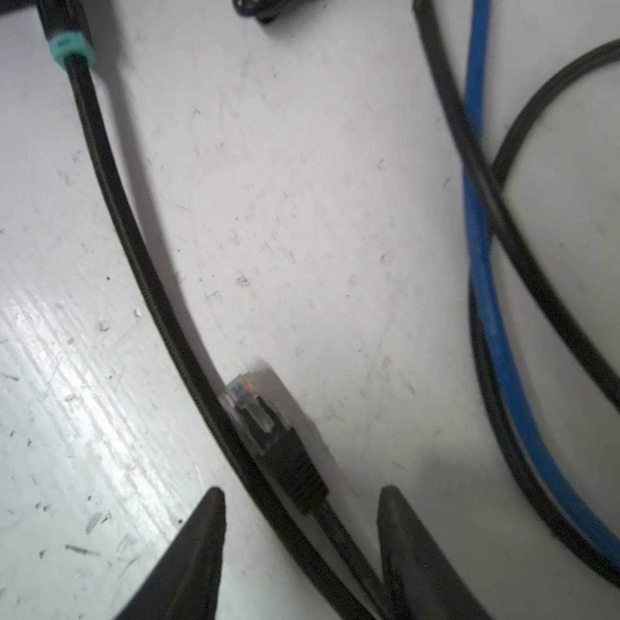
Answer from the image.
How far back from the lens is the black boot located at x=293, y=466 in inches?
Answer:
approximately 4.1 inches
